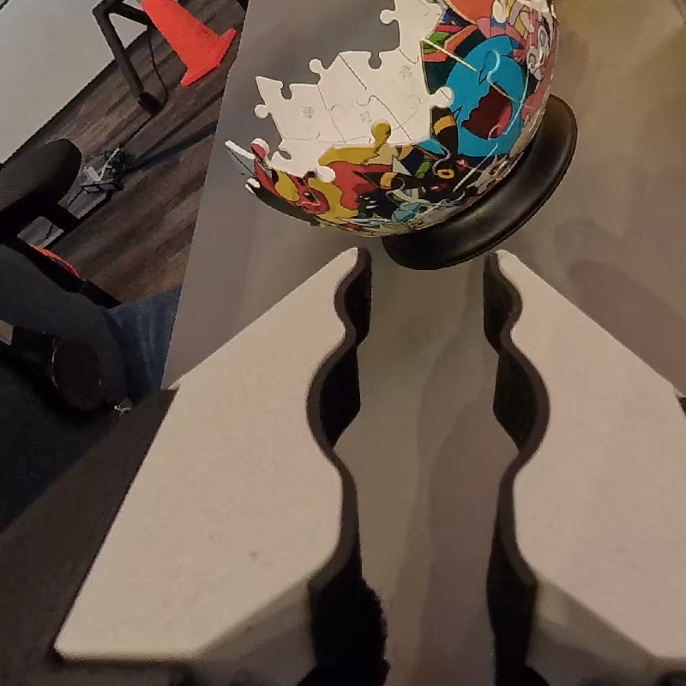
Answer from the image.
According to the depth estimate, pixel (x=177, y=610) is 7.0cm from the camera.
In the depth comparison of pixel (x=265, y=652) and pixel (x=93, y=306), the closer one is pixel (x=265, y=652).
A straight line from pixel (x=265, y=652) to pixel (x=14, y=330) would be 27.2cm long.
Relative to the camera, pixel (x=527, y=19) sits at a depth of 18.9cm.
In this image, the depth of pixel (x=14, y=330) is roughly 30.8cm.
